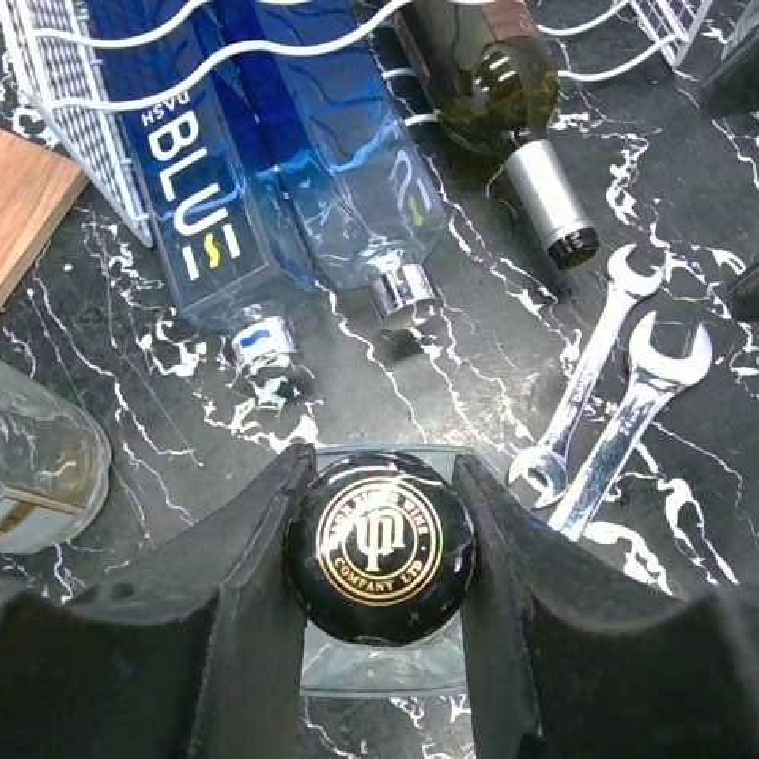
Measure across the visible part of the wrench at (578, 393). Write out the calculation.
Actual span ≈ 14.4 cm
Edge pixels: (534, 487), (635, 272)
Span in the image = √((635 − 534)² + (487 − 272)²) = 238 px
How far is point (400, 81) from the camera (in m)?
0.456
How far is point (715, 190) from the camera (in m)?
0.431
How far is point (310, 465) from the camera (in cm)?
13.6
